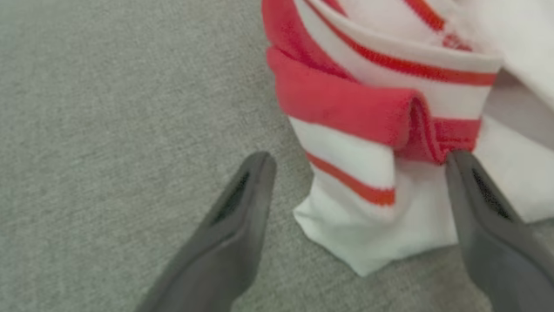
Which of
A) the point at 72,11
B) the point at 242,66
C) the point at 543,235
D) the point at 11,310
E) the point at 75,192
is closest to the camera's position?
the point at 543,235

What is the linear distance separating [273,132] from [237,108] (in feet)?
0.065

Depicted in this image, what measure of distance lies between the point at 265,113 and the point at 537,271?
0.104 meters

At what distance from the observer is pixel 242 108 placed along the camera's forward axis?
158 mm

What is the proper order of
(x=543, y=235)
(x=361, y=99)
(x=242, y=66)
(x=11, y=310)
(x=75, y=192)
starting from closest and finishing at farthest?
(x=361, y=99), (x=543, y=235), (x=11, y=310), (x=75, y=192), (x=242, y=66)

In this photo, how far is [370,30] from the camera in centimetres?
8.4

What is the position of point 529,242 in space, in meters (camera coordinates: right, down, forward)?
(0.043, 0.015, 0.071)

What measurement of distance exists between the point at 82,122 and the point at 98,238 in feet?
0.179

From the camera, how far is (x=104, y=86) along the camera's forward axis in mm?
184

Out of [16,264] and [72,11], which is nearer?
[16,264]

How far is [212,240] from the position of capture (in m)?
0.082

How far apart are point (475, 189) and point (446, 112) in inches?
0.69

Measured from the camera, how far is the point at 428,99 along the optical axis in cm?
8.8

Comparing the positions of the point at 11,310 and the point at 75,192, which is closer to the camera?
the point at 11,310

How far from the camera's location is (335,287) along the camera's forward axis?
112 millimetres

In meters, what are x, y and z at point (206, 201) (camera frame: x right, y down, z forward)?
(-0.021, 0.013, 0.137)

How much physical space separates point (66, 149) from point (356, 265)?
0.111m

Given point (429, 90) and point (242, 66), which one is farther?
point (242, 66)

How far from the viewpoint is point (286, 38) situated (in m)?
0.105

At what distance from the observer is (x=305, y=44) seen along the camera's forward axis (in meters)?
0.098

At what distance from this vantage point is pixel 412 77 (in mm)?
86

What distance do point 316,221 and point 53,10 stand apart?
0.207 m

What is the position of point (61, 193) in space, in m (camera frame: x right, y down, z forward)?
(-0.068, 0.011, 0.151)
